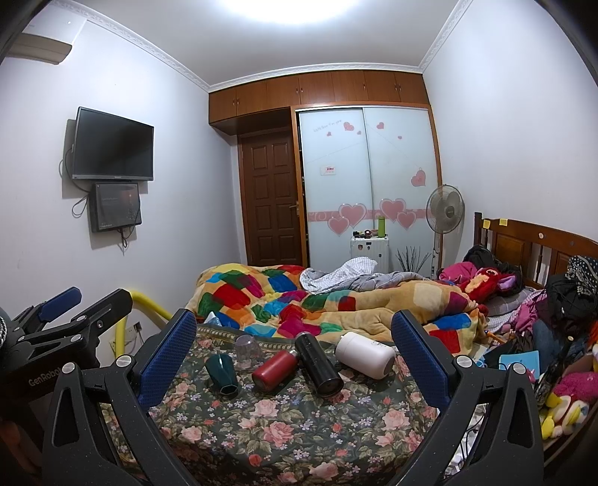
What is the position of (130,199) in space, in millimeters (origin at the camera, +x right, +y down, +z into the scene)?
(-1059, -319, 1236)

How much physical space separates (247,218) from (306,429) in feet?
9.758

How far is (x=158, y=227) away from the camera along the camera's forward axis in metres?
1.625

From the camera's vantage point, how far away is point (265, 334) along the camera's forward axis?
0.843 meters

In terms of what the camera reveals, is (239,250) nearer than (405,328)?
No

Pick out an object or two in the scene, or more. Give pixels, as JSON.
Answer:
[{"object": "wooden headboard", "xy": [531, 243]}]

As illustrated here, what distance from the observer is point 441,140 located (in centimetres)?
184.3

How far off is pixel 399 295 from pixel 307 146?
191.7 cm

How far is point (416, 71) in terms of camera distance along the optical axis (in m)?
1.779

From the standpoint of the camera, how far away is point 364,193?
7.354ft

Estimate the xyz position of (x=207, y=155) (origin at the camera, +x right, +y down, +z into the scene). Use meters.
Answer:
(-0.962, -1.047, 2.375)

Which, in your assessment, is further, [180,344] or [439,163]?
[439,163]

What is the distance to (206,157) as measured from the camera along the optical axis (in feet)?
7.732

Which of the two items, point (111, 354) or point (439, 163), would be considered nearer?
point (111, 354)

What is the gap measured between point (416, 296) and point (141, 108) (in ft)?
7.013

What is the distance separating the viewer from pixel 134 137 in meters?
1.199

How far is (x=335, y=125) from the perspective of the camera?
2158 millimetres

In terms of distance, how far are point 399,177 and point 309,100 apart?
125.6 centimetres
